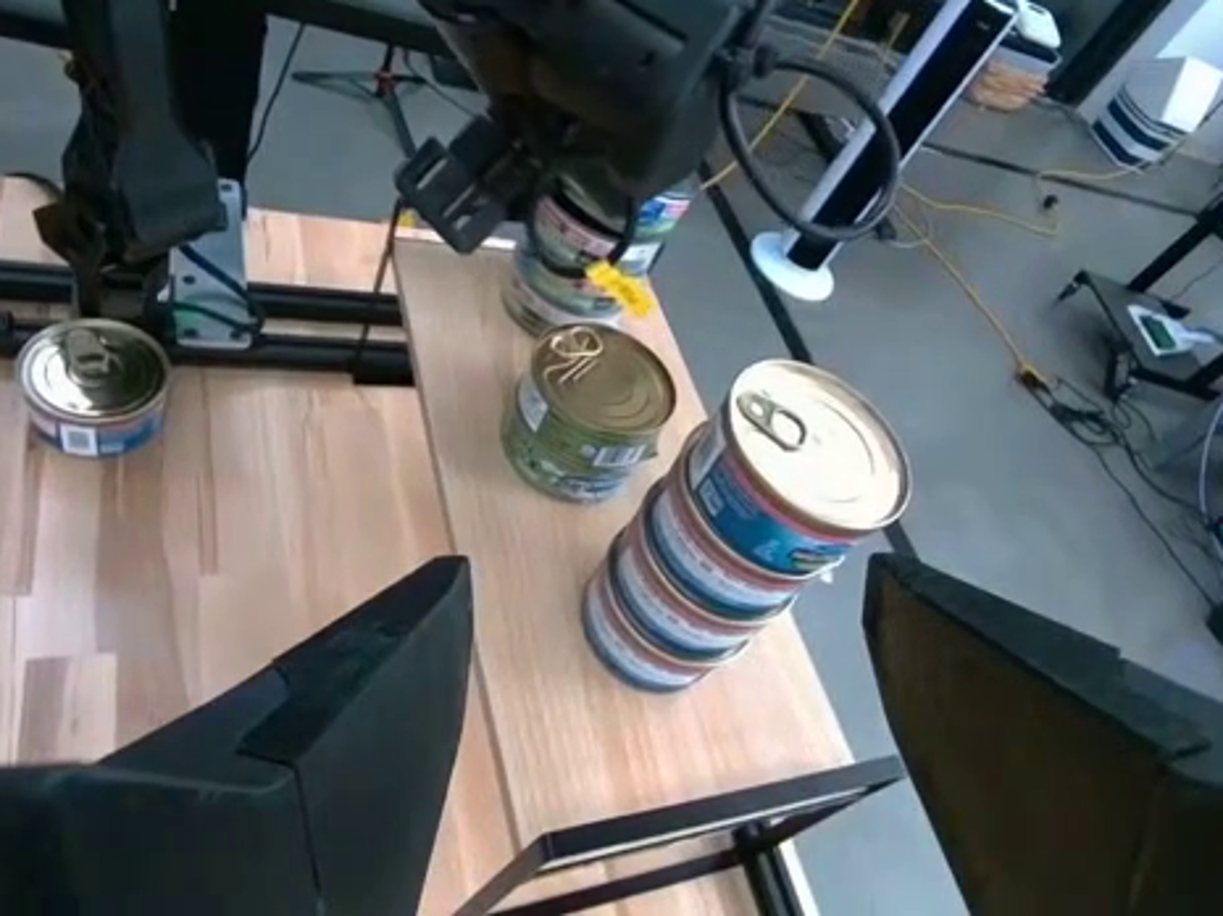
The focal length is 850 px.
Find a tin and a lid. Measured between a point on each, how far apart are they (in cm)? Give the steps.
Tin: at (90, 364), depth ≈ 54.6 cm
Lid: at (814, 438), depth ≈ 35.4 cm
Gap across the image ≈ 42.1 cm
Depth gap = 54.6 - 35.4 = 19.2 cm
Straight-line distance = √(gap across the image² + depth gap²) = √(42.1² + 19.2²) = 46.3 cm
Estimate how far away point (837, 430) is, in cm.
36.2
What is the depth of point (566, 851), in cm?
34.2
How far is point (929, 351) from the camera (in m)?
2.775
